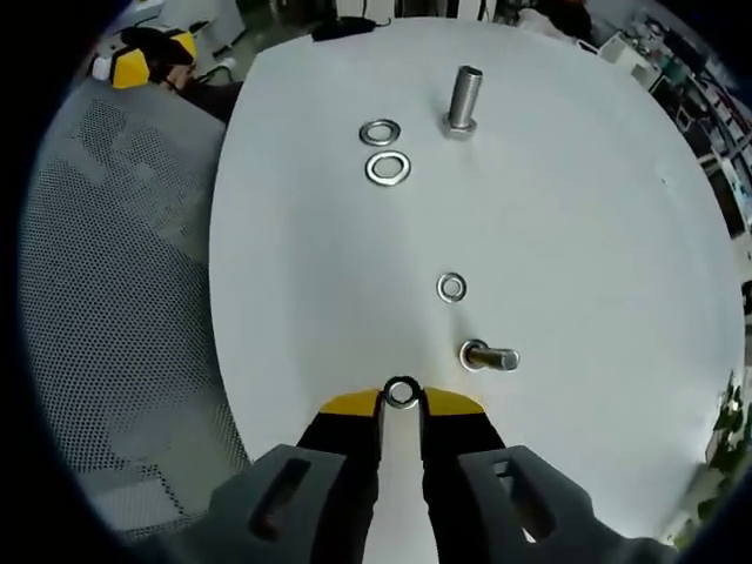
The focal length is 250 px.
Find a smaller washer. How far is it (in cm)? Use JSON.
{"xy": [448, 279], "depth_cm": 16.2}
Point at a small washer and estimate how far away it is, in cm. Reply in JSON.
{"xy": [393, 126], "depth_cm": 19.5}
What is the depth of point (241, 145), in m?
0.204
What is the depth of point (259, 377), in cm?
14.9
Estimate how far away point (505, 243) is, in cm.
16.7
